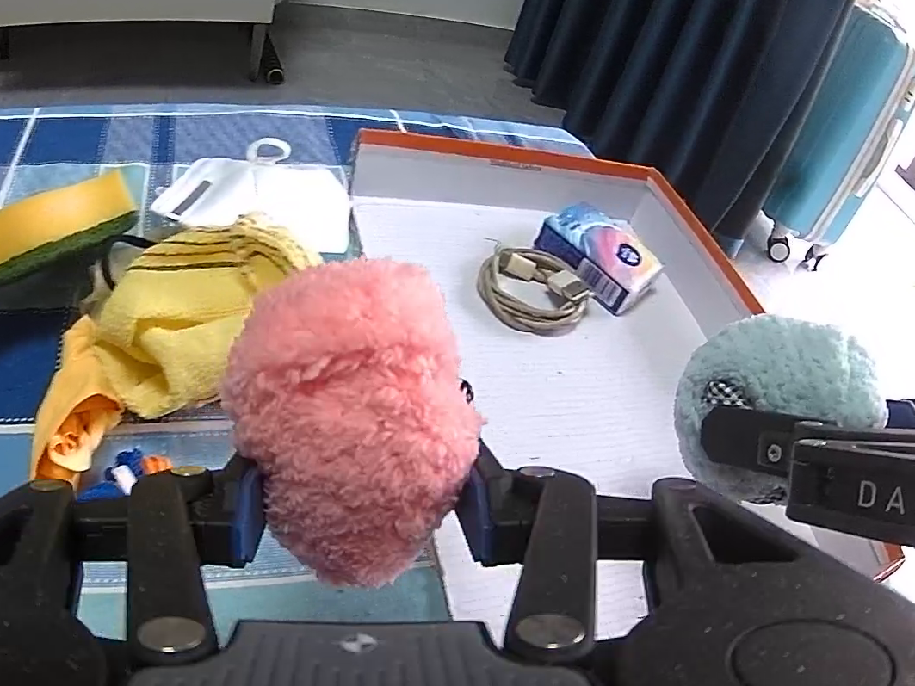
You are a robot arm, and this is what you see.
the fluffy pink plush is the destination; in depth from the camera, the orange-rimmed box at [685, 222] goes closer
Since the orange-rimmed box at [685, 222] won't move, the fluffy pink plush must go to the right in the image to meet it.
Toward the fluffy pink plush, the orange-rimmed box at [685, 222] must move in the image in this vertical direction: down.
